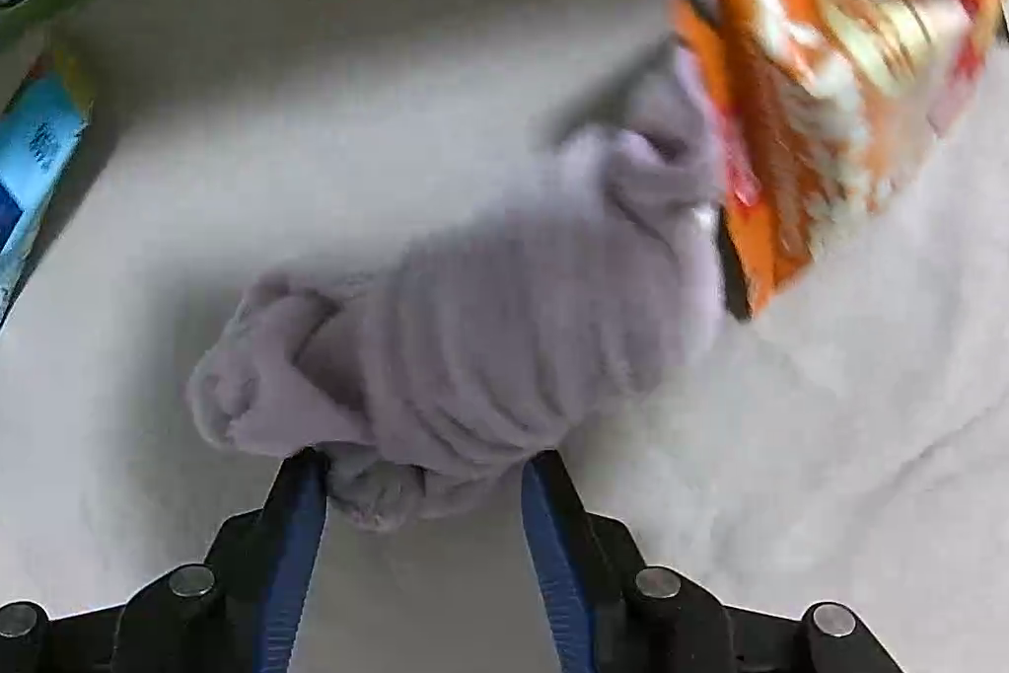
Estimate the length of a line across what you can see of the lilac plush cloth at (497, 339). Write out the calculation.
Physical span: about 3.5 cm
Edge pixels: (440, 234), (554, 444)
Span in the image = sqrt((554 - 440)^2 + (444 - 234)^2) = 239 px
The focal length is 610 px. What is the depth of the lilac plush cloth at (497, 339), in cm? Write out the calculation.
Depth = focal length * physical span / span in the image = 610 * 3.5 / 239 = 8.9 cm
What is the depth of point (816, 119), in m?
0.069
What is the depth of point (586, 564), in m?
0.072
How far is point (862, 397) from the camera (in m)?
0.089
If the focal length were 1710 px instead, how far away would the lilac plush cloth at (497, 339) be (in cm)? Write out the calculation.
Depth = focal length * physical span / span in the image = 1710 * 3.5 / 239 = 25.0 cm
